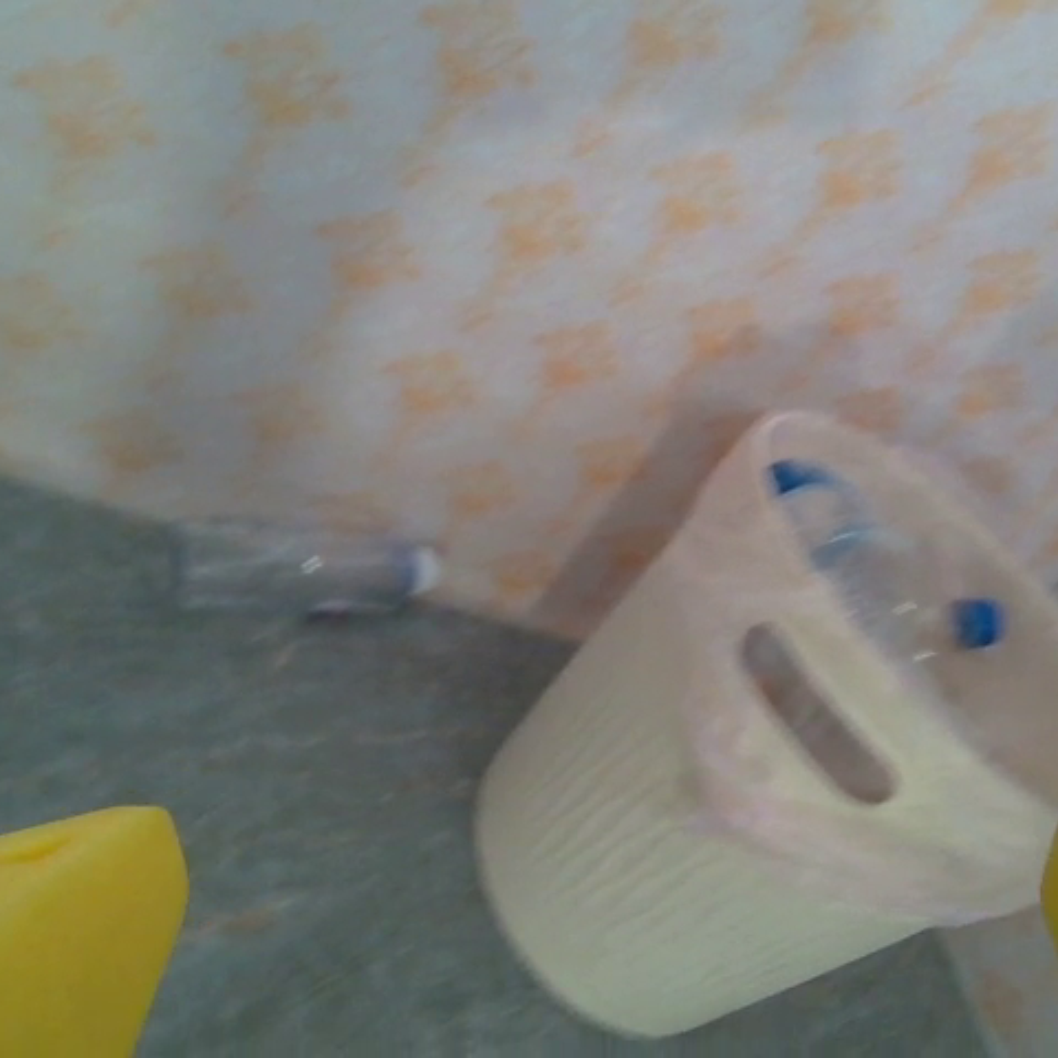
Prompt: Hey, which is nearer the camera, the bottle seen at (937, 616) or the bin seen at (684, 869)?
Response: the bin

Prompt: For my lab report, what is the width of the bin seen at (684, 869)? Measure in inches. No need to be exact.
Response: 8 in

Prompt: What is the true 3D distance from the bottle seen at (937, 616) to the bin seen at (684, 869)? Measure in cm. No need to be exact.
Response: 26 cm

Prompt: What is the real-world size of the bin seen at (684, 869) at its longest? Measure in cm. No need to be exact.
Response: 38 cm

